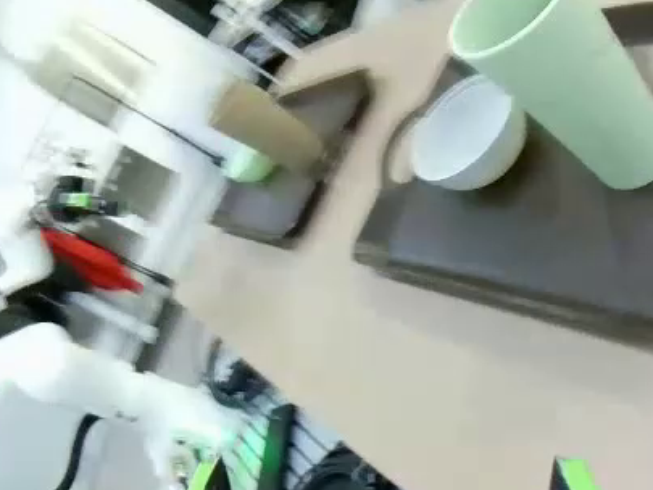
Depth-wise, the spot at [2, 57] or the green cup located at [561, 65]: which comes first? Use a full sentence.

When the spot at [2, 57] and the green cup located at [561, 65] are compared by distance to the camera, the closer is the green cup located at [561, 65].

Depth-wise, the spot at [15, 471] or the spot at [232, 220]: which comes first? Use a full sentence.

When the spot at [15, 471] and the spot at [232, 220] are compared by distance to the camera, the closer is the spot at [232, 220].

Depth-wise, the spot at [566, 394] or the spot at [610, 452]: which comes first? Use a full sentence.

When the spot at [566, 394] and the spot at [610, 452] are compared by distance to the camera, the closer is the spot at [610, 452].

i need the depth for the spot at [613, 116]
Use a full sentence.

The spot at [613, 116] sits 32.4 cm from the camera.

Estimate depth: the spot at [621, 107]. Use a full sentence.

The spot at [621, 107] appears at a camera distance of 32.1 cm.

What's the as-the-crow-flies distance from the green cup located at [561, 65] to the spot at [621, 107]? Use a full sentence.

Taking depth into account, the green cup located at [561, 65] and the spot at [621, 107] are 5.8 cm apart.

